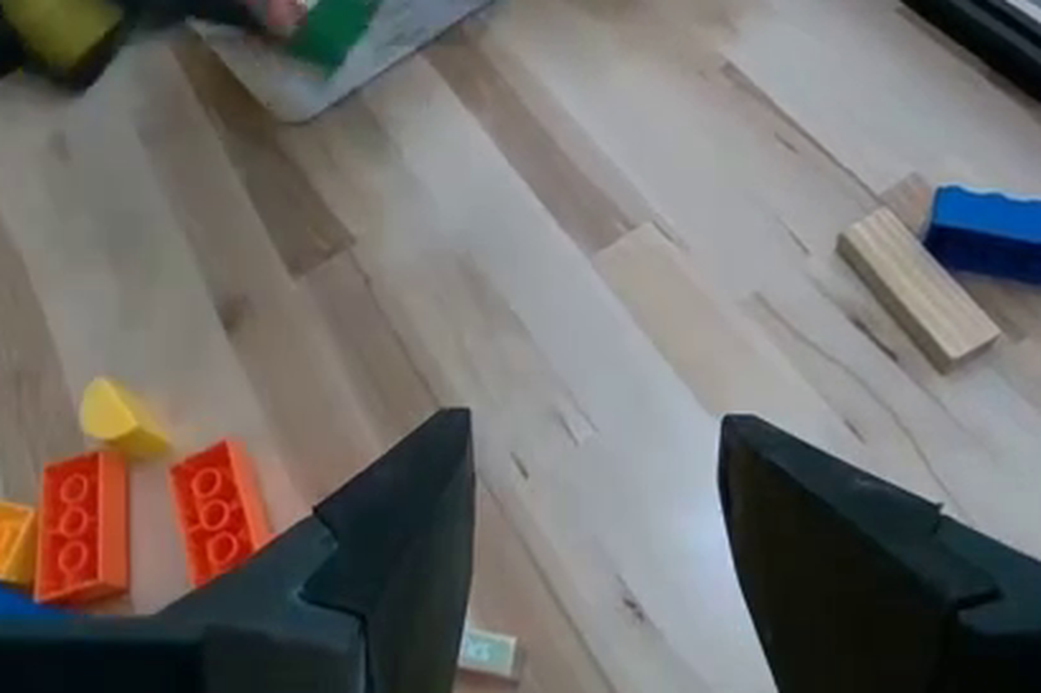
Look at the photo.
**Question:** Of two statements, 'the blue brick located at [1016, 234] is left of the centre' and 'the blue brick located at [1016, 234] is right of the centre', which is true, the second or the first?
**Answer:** The second

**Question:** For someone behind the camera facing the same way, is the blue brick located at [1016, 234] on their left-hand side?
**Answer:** No

